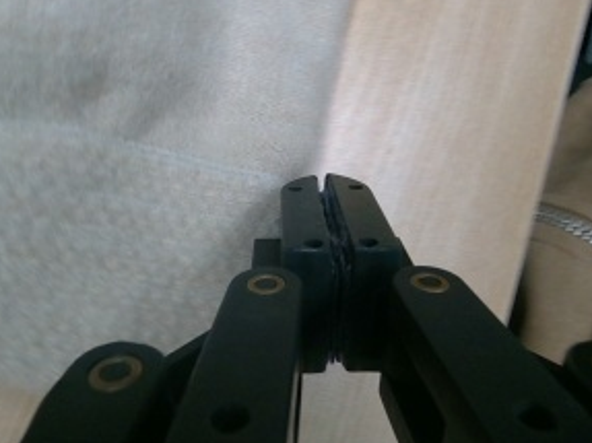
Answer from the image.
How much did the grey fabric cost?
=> The photo can't tell us what the fabric cost.
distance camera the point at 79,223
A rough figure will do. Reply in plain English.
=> 10cm from the camera.
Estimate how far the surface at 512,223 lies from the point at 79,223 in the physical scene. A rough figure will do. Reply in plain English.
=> I'd say 12cm.
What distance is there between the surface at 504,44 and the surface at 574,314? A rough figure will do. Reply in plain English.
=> Around 9cm.
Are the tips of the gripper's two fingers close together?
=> Yes, nearly touching.
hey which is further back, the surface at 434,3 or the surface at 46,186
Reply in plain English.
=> The surface at 434,3.
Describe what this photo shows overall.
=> A black two-fingered gripper points out over a pale wooden surface partly covered by light grey fabric. At the right, past the edge of the wood, there is a blurry tan area with a silvery, braided-looking strip.
